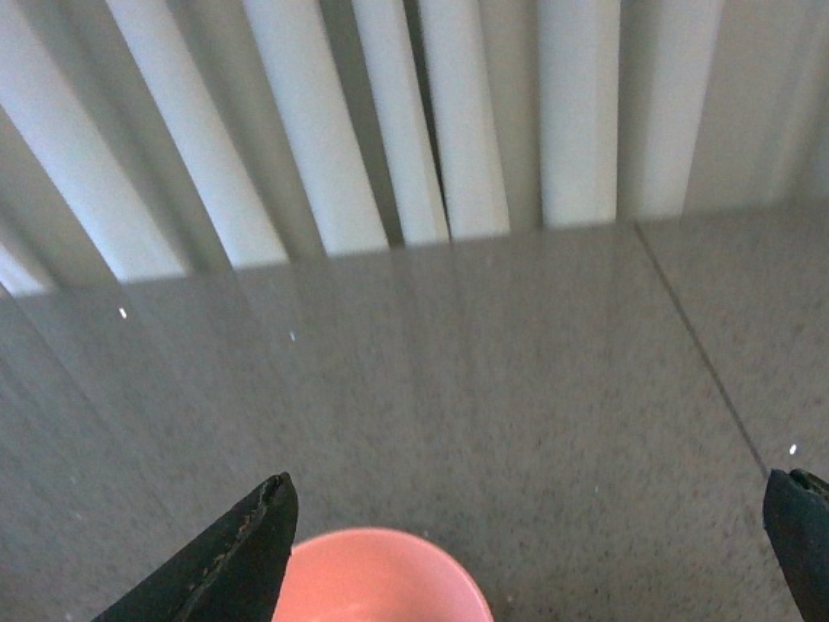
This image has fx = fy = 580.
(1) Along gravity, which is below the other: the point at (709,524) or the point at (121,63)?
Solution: The point at (709,524).
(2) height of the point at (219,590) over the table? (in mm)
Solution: About 234 millimeters.
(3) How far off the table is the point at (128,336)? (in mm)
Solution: About 0 millimeters.
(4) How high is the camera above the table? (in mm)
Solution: About 303 millimeters.
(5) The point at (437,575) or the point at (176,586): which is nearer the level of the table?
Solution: The point at (437,575).
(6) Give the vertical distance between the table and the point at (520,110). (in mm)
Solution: About 110 millimeters.
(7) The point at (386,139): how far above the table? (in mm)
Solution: About 107 millimeters.
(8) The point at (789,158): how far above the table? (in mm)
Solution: About 28 millimeters.
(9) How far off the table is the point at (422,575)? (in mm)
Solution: About 39 millimeters.
